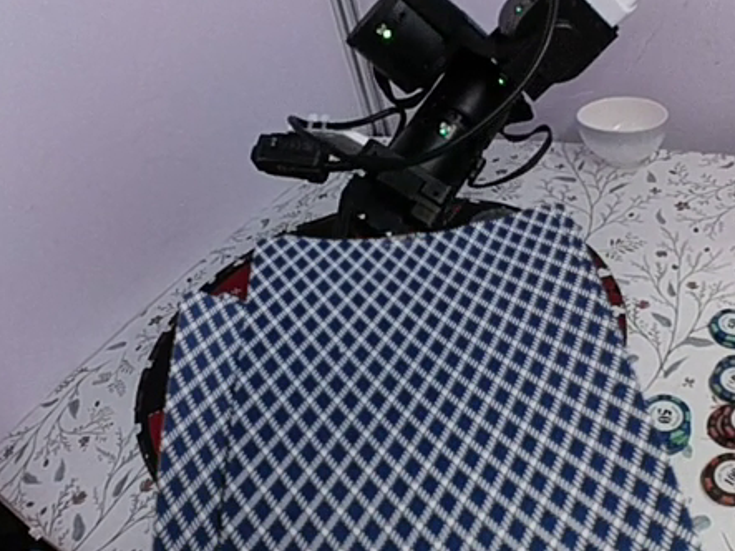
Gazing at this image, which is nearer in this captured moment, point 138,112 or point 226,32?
point 138,112

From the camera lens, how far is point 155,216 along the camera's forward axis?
67.5cm

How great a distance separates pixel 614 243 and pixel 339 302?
1.711 feet

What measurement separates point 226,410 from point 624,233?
0.560m

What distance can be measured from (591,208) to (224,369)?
59.8cm

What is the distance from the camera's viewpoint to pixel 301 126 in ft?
1.238

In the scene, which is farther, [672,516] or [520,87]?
[520,87]

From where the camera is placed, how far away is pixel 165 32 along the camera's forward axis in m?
0.634

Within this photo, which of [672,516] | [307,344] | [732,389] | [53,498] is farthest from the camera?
[53,498]

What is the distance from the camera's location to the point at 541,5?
0.320 m

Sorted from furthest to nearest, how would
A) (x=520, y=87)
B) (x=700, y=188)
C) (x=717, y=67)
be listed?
1. (x=717, y=67)
2. (x=700, y=188)
3. (x=520, y=87)

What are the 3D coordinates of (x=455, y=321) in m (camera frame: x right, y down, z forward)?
(0.014, 0.007, 0.092)

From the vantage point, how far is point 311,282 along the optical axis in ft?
0.334

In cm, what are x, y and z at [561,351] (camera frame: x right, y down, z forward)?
(3.0, 1.2, 8.5)

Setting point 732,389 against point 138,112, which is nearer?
point 732,389

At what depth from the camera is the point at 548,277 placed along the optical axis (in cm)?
9.5

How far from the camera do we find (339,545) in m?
0.068

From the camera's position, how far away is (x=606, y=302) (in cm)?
9.0

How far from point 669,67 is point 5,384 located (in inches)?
36.37

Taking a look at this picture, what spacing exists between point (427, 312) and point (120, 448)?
486mm

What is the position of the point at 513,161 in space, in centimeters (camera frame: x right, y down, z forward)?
(20.0, -15.5, 74.9)

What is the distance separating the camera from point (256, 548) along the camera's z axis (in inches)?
2.67

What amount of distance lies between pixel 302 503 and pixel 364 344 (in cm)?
2.8
